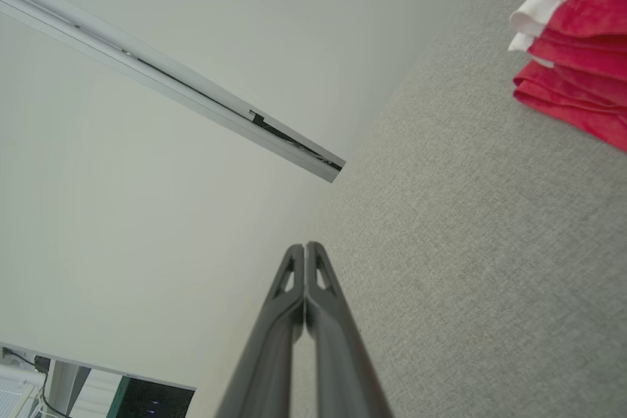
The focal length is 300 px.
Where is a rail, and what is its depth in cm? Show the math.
Position in the image: (158, 82)
Edge pixels: (146, 85), (162, 54)
Span in pixels = sqrt((162 - 146)**2 + (85 - 54)**2) = 35 px
Physical span ~ 7.1 cm
Distance from the camera = focal length * physical span / span in pixels = 300 * 7.1 / 35 = 60.9 cm
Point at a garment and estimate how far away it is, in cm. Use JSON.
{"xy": [600, 81], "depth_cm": 13.0}
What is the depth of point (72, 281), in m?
0.809
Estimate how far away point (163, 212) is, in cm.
74.1
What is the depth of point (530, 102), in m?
0.174
